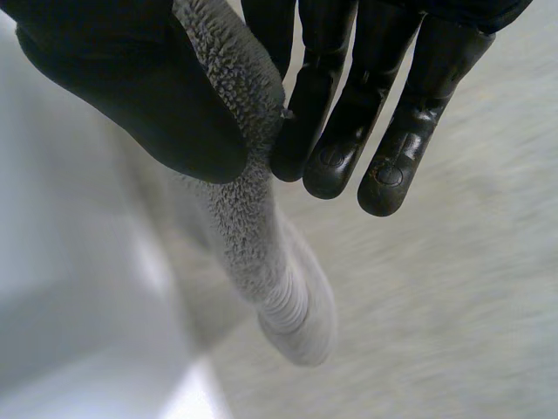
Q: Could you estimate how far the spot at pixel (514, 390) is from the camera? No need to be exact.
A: roughly 54 centimeters
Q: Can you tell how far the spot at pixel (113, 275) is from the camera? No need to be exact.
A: roughly 50 centimeters
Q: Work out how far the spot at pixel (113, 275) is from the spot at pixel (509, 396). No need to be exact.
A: roughly 64 centimeters
